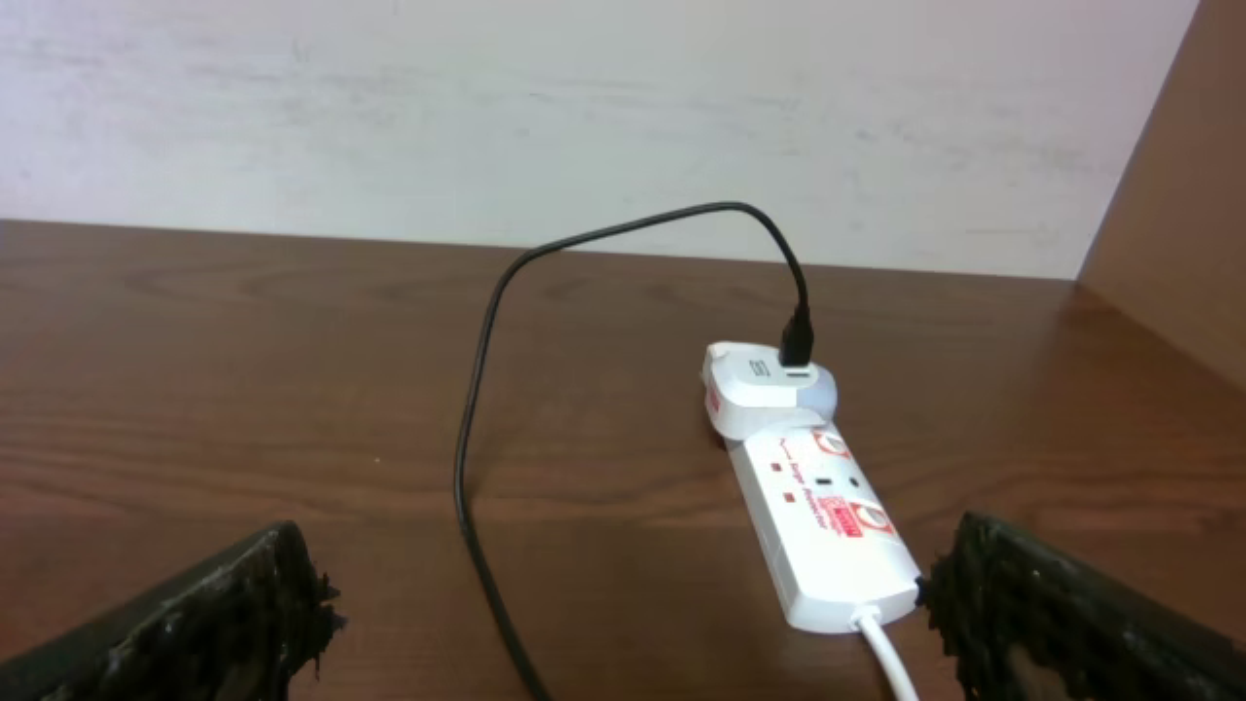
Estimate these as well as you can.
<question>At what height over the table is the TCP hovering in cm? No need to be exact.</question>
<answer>16</answer>
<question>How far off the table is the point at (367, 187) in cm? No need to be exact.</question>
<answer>5</answer>
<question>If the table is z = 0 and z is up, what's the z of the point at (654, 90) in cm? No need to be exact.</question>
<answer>15</answer>
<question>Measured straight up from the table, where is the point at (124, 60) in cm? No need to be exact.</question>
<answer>15</answer>
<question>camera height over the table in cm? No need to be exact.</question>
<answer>24</answer>
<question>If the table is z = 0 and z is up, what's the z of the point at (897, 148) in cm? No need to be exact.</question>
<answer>12</answer>
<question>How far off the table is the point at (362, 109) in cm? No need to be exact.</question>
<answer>12</answer>
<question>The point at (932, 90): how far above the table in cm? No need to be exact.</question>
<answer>17</answer>
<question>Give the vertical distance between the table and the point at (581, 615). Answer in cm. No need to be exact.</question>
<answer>0</answer>
